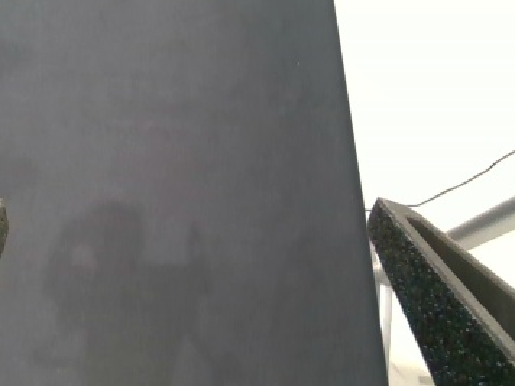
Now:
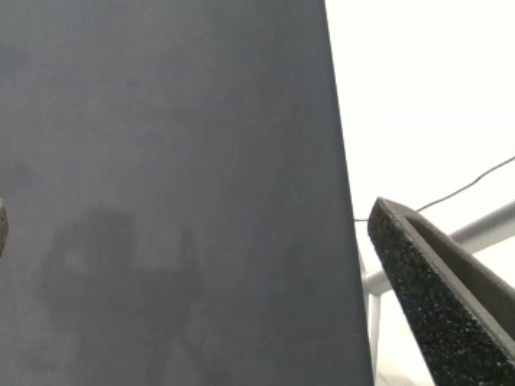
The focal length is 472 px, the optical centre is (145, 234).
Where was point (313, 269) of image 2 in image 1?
[323, 261]
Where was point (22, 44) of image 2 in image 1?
[25, 39]
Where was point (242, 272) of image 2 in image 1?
[251, 266]
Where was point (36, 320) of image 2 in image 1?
[45, 317]
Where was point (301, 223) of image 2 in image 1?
[311, 215]
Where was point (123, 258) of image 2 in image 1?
[131, 253]
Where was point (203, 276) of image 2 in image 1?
[212, 271]
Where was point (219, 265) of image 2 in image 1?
[228, 259]
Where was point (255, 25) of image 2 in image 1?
[261, 14]
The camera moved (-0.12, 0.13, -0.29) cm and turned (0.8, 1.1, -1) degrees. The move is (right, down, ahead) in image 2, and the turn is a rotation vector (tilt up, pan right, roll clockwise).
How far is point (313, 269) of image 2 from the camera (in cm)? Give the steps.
In image 1: (323, 261)
Lens distortion: small
Without the rotation = (323, 261) rotated by (-0.8, -1.1, 1) degrees = (312, 270)
Shift in x = 312 - 313 = -1 px, too small to triangulate
Depth by eye: about 41.9 cm
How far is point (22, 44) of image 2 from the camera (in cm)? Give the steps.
In image 1: (25, 39)
Lens distortion: small
Without the rotation = (25, 39) rotated by (-0.8, -1.1, 1) degrees = (19, 44)
Shift in x = 19 - 22 = -3 px, too small to triangulate
Depth by eye: about 46.5 cm
